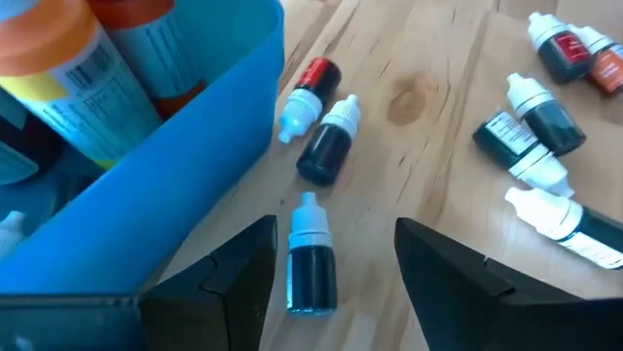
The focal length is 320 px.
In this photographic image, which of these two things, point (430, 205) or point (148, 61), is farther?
point (430, 205)

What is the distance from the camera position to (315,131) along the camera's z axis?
14.6cm

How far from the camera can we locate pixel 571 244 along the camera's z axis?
0.129 m

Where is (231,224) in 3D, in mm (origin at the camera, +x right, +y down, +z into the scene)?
(-36, 20, 139)

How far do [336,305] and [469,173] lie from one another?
0.092 metres

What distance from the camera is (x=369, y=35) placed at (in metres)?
0.194

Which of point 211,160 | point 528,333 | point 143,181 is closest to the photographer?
point 528,333

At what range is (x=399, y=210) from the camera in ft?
0.473

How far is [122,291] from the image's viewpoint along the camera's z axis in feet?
0.386

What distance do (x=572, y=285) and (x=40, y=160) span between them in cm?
24.1

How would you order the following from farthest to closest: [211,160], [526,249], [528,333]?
1. [526,249]
2. [211,160]
3. [528,333]

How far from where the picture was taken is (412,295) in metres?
0.094

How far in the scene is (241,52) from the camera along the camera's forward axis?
0.129 metres

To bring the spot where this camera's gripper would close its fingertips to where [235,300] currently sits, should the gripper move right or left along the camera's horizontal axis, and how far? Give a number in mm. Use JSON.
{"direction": "left", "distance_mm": 26}

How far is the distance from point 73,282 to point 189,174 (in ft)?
0.145

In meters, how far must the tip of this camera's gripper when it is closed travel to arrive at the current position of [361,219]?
0.034

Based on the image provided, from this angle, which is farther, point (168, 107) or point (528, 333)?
point (168, 107)

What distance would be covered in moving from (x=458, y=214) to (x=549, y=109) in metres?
0.068

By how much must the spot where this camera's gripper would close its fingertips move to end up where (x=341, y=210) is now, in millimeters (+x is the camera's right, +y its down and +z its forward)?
(2, -5, 34)

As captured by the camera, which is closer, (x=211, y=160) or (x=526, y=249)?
(x=211, y=160)

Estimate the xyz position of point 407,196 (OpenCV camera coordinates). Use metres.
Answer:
(0.044, 0.008, 0.147)

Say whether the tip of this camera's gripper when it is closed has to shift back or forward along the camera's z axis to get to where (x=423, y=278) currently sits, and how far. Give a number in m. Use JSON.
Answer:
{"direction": "back", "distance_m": 0.023}

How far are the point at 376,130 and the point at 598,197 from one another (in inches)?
4.35

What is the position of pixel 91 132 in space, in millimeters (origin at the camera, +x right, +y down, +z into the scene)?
(-80, -17, 112)

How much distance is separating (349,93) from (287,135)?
4.8 centimetres

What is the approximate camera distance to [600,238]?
12.4 cm

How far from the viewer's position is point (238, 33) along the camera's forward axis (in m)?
0.123
